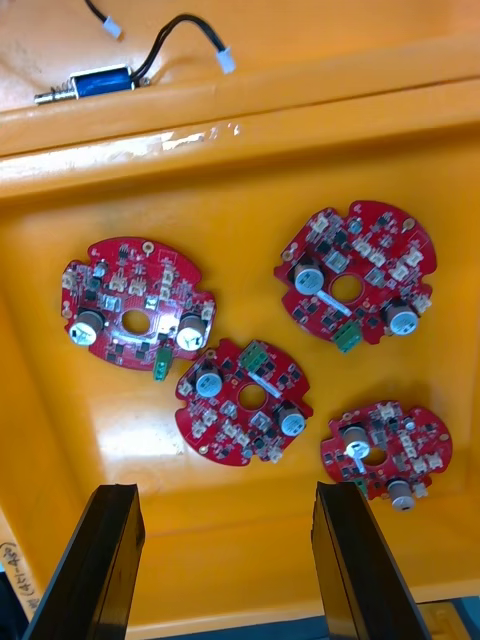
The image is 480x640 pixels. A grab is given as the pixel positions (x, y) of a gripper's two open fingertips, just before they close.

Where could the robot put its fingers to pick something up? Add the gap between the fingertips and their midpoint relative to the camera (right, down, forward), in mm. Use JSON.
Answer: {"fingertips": [[150, 383], [267, 326]], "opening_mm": 86, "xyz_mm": [-15, 29, 252]}

